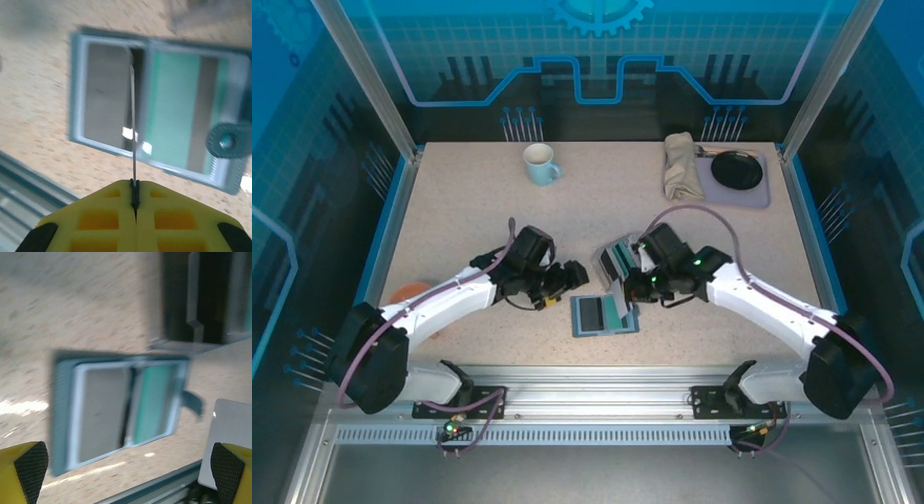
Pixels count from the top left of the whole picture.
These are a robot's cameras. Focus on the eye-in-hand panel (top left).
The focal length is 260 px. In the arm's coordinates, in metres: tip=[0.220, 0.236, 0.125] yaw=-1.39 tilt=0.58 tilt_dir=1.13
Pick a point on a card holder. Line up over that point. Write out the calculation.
Card holder: at (75, 97)
Where the gripper would land: (204, 129)
Error right in the image: about -0.118 m
Error up in the image: about 0.017 m
Image right, in the arm's axes = (cos(yaw), sin(yaw)) = (cos(-1.39), sin(-1.39)) = (0.180, -0.984)
Image up, in the arm's axes = (-sin(yaw), cos(yaw)) = (0.984, 0.180)
Move = error right * image right + error up * image up = -0.118 * (0.180, -0.984) + 0.017 * (0.984, 0.180) = (-0.005, 0.119) m
Goal = tip + move = (0.220, 0.236) + (-0.005, 0.119) = (0.215, 0.355) m
Distance to move = sqrt((-0.005)^2 + 0.119^2) = 0.119 m
Already lined up (within 0.02 m)? 0.119 >= 0.02, so no
